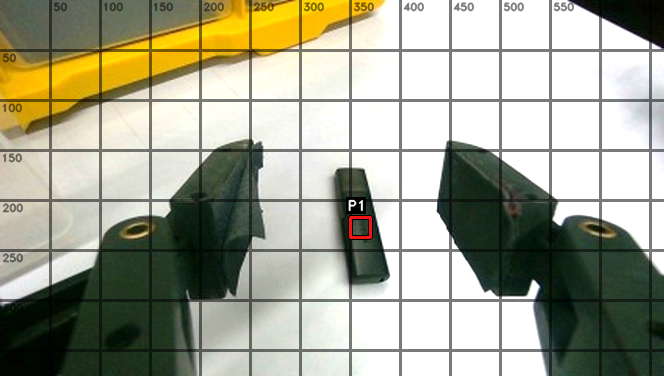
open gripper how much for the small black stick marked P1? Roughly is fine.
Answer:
roughly 2 cm
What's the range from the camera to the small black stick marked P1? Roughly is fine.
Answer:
roughly 16 cm
